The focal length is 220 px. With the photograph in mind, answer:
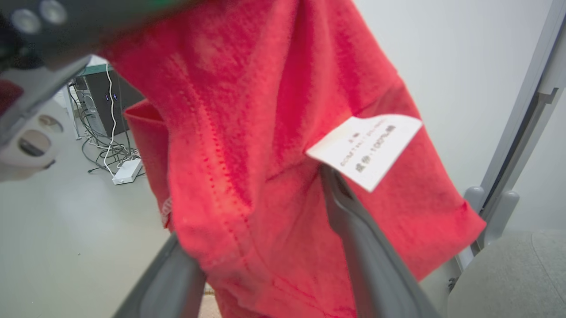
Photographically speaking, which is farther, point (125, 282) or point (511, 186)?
point (125, 282)

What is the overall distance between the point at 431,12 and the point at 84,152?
6.296 ft

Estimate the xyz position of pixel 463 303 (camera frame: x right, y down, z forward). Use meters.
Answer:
(0.322, 0.259, 0.360)

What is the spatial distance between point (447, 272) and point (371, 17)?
2.366 ft

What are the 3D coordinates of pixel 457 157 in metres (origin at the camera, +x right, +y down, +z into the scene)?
(0.457, 0.001, 0.545)

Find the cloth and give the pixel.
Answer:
[248,176]

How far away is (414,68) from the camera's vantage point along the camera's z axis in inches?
19.49

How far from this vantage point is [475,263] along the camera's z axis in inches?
14.48

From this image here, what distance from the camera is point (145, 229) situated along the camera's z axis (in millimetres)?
796

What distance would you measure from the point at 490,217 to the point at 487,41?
462 millimetres

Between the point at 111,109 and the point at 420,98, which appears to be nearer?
the point at 420,98

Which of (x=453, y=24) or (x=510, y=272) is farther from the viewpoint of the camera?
(x=453, y=24)

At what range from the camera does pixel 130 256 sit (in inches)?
27.24

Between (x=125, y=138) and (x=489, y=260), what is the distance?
194.0 cm

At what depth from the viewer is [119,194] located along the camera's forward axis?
992 millimetres

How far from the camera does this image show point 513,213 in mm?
555

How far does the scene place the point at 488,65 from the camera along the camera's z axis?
44.2cm

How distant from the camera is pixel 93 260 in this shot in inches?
26.84

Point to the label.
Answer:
(365, 148)
